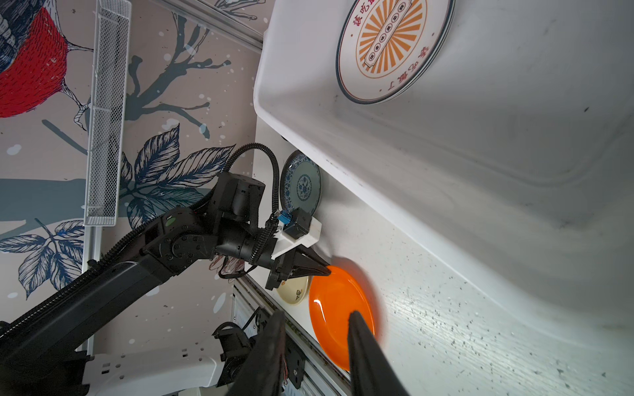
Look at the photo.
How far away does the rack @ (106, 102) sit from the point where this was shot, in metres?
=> It's roughly 0.508 m from the lens.
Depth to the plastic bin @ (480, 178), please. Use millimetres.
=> Somewhere near 236 mm.
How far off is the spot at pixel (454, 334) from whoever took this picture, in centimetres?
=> Roughly 25.5 cm.
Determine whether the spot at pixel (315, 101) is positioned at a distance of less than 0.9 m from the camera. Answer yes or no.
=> Yes.
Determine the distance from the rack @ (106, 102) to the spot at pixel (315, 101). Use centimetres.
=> About 48.9 cm apart.
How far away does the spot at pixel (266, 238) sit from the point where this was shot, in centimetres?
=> I'd say 34.1 cm.
